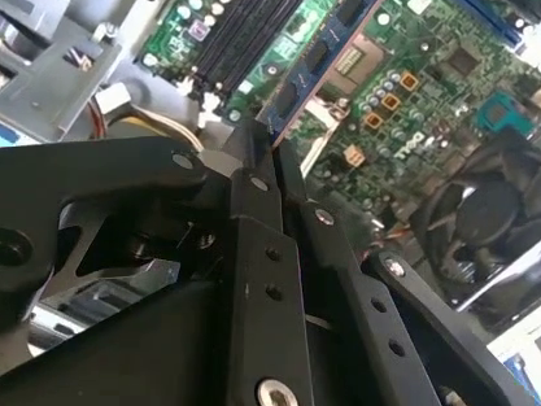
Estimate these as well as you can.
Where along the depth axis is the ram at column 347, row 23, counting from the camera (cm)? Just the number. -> 15
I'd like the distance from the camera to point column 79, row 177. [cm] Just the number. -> 9
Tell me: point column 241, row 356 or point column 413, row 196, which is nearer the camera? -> point column 241, row 356
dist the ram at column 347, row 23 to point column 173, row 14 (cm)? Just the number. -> 22
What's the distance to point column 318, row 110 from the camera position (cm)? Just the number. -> 37
